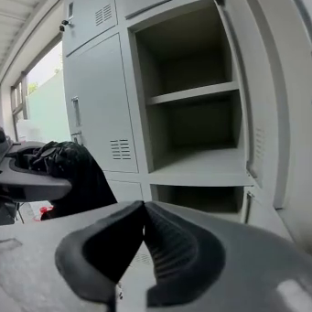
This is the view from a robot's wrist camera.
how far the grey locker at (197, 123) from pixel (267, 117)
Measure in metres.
0.531
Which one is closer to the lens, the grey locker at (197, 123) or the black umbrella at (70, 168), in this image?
black umbrella
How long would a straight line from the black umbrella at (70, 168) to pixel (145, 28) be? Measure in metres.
0.410
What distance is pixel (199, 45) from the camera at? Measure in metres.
0.472
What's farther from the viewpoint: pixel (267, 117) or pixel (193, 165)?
pixel (193, 165)
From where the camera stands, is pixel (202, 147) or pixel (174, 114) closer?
pixel (202, 147)
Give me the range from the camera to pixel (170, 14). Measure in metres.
0.246
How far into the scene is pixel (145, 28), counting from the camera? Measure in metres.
0.292
